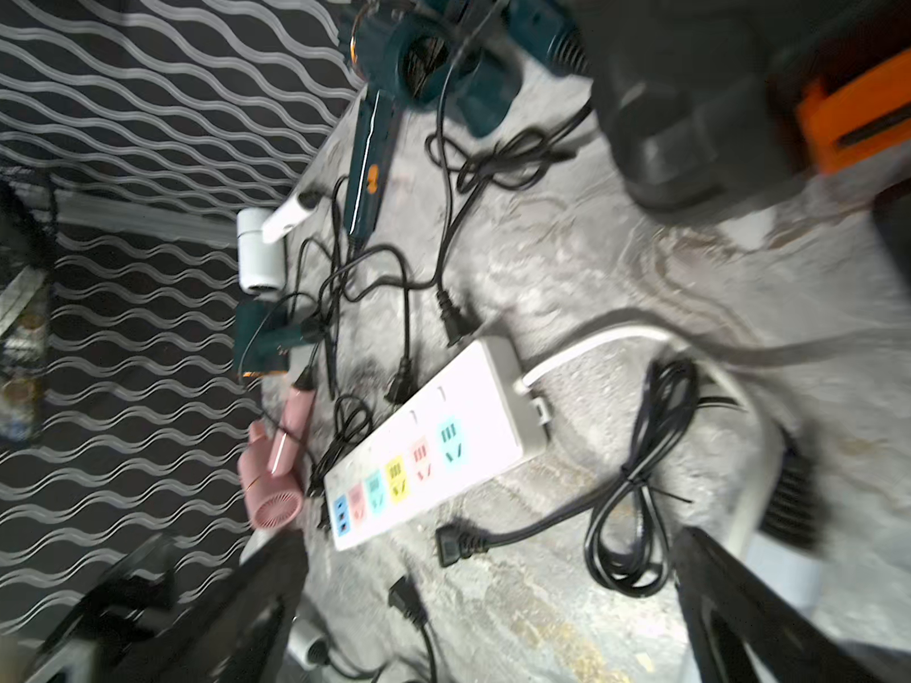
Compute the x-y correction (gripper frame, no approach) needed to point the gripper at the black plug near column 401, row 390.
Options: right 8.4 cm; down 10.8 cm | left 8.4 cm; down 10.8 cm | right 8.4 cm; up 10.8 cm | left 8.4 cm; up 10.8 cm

left 8.4 cm; down 10.8 cm

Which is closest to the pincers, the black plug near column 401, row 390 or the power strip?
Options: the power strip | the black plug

the power strip

